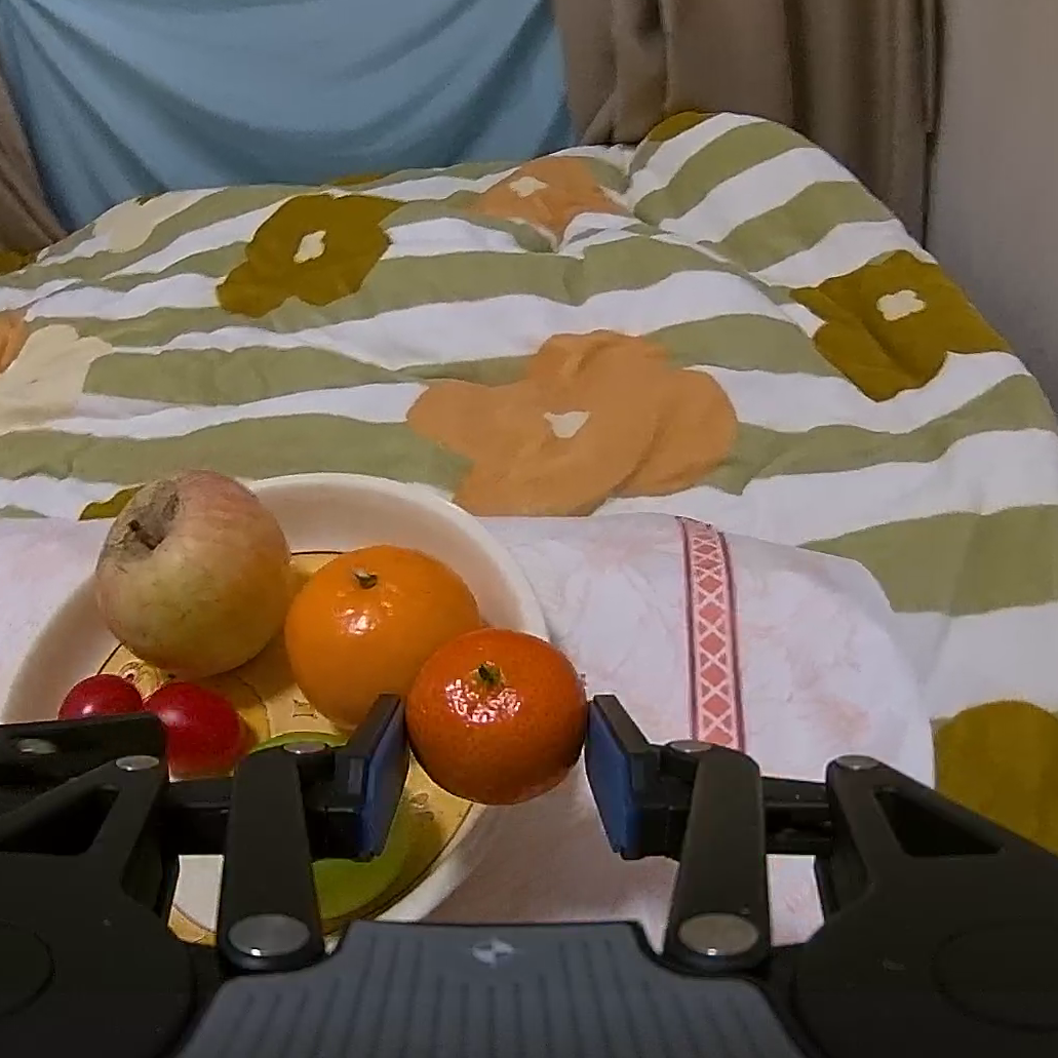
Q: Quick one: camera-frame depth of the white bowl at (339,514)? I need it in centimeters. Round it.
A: 30cm
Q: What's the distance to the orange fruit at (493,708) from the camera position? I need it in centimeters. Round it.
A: 13cm
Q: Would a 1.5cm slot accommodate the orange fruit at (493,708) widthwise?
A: no
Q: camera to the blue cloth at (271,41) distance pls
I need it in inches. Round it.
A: 47in
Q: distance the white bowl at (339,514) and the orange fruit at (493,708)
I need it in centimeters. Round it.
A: 18cm
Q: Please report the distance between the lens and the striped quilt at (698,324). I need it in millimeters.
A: 676mm
